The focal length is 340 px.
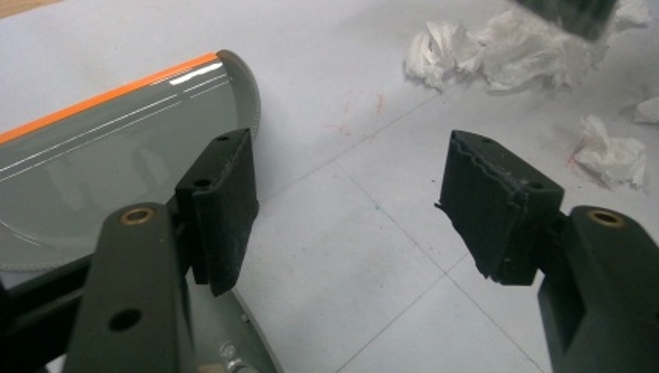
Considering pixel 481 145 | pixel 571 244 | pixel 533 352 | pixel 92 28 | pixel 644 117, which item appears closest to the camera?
pixel 571 244

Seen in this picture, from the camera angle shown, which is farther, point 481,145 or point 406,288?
point 406,288

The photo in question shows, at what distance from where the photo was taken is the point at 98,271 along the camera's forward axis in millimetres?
61

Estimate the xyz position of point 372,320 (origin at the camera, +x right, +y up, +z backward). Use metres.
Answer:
(0.021, -0.062, -0.155)

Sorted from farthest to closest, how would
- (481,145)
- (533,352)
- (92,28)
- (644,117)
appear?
(92,28)
(644,117)
(533,352)
(481,145)

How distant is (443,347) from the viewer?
0.490 feet

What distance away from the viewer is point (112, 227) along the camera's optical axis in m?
0.07

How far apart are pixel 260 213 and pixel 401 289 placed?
8.4 cm

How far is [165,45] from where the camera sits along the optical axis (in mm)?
271

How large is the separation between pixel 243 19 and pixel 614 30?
321 mm

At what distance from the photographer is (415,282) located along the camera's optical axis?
0.17 meters

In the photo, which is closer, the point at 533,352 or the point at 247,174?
the point at 247,174

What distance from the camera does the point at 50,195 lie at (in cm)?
19.2

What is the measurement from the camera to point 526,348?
0.489 feet

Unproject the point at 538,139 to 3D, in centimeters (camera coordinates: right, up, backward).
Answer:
(13.8, 3.1, -21.9)

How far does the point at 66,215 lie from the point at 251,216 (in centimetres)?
14.5

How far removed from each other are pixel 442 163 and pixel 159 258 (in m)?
0.18

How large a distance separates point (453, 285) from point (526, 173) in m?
0.10

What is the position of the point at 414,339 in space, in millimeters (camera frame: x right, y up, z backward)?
(39, -69, -151)

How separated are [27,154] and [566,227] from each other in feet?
0.90

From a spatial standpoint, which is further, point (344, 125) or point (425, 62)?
point (425, 62)

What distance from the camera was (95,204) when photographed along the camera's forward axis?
0.19 m

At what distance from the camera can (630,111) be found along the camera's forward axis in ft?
0.76
